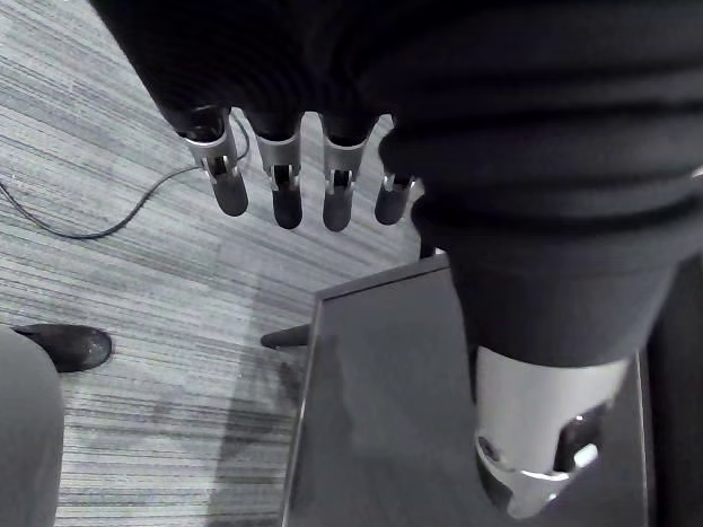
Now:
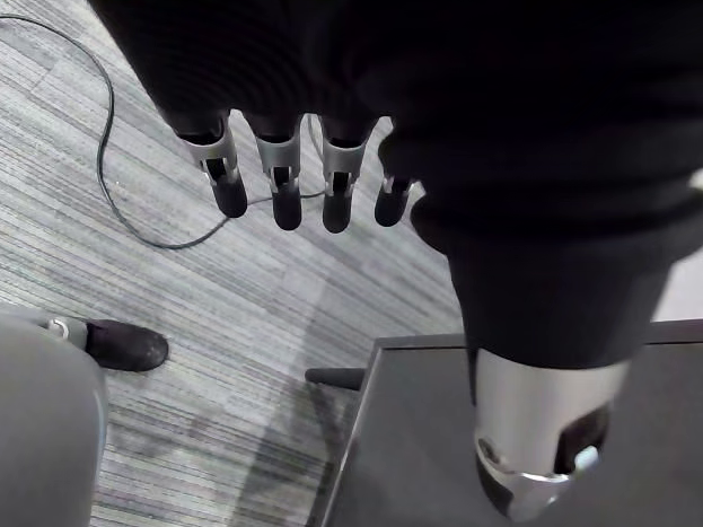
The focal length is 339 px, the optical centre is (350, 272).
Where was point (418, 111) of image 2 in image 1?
on the gripper
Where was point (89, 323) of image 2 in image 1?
[18, 330]
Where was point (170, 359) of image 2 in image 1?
[116, 352]
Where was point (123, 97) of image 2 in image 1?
[0, 81]
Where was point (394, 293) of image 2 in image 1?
[337, 251]
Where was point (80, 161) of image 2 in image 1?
out of view
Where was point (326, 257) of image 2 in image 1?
[262, 225]
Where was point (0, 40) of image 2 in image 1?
out of view
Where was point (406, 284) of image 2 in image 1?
[347, 241]
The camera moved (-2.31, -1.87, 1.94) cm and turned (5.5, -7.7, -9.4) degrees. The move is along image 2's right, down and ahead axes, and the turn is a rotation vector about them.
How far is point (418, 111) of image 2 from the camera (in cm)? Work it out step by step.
In image 1: it moves with the camera, so can't triangulate
Depth ≈ 5.2 cm
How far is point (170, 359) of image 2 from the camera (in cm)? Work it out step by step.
In image 1: (116, 352)
Lens distortion: small
With the camera's turn undone = (116, 352) rotated by (-5.5, 7.7, 9.4) degrees = (162, 345)
Disparity in y = 345 − 359 = -14 px
Pixels from centre = 345 − 272 = 73 px
Depth = (focal length × move down − pixels from centre × move ahead) / disparity = (339 × (-1.87) − 73 × 1.94) / (-14) = (-633.93 − 141.62) / (-14) = -775.55 / (-14) = 55.4 cm
